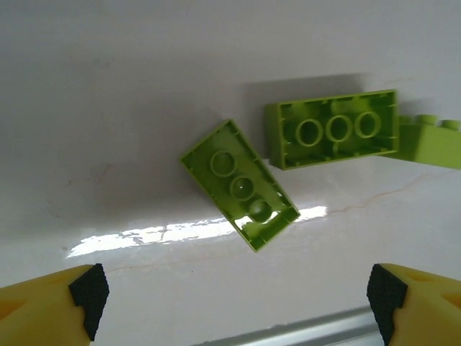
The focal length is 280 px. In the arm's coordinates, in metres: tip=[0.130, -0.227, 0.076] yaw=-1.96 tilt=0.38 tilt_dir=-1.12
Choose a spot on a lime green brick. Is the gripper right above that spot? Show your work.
Lime green brick: pixel (428, 143)
Where the gripper would land: (205, 219)
Offset right in the image ≈ 0.107 m
Offset up in the image ≈ 0.040 m
Image right, in the arm's axes = (cos(yaw), sin(yaw)) = (cos(-1.96), sin(-1.96)) = (-0.379, -0.925)
Image up, in the arm's axes = (-sin(yaw), cos(yaw)) = (0.925, -0.379)
Move = offset right × image right + offset up × image up = 0.107 × (-0.379, -0.925) + 0.040 × (0.925, -0.379) = (-0.004, -0.114) m
New position = tip + move = (0.130, -0.227) + (-0.004, -0.114) = (0.126, -0.341) m
Distance to move = √((-0.004)² + (-0.114)²) = 0.114 m
Lined up (within 0.02 m)? 0.114 ≥ 0.02, so no
